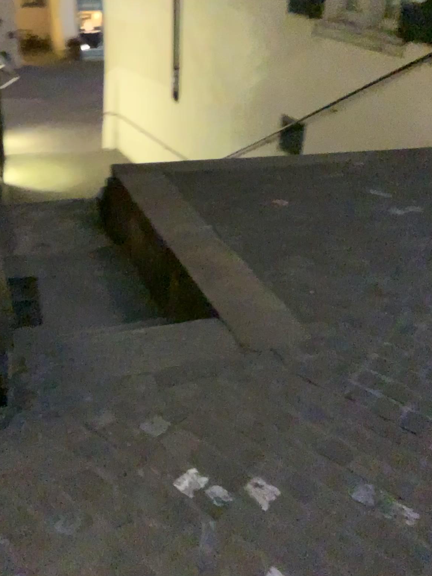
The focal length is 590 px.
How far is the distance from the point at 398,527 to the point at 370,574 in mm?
186

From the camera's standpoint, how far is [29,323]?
2.79 meters

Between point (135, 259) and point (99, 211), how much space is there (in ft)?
3.09

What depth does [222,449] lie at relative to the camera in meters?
1.88

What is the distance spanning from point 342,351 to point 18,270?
2370 mm

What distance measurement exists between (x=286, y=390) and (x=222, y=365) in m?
0.28

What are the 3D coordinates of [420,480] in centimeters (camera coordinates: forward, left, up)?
(181, -61, -57)

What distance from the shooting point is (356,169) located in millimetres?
4657

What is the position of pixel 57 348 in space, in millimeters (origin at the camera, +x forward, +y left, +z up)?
(2344, 623, -237)

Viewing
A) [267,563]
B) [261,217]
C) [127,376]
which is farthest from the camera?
[261,217]

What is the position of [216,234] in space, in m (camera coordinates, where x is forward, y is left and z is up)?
(3.39, 0.00, 0.31)

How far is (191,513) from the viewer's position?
1.64m

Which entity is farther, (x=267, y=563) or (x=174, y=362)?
(x=174, y=362)

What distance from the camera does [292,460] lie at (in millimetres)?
1849

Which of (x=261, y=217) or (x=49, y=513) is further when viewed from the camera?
(x=261, y=217)

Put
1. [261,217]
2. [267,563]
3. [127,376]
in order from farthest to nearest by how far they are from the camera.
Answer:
[261,217], [127,376], [267,563]

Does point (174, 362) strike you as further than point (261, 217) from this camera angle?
No

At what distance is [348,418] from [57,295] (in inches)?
86.5

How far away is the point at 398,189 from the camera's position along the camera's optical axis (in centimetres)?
423

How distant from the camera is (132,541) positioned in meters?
1.53

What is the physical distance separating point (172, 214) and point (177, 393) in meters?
1.73

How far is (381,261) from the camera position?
3.14 metres

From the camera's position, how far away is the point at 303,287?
9.39 ft
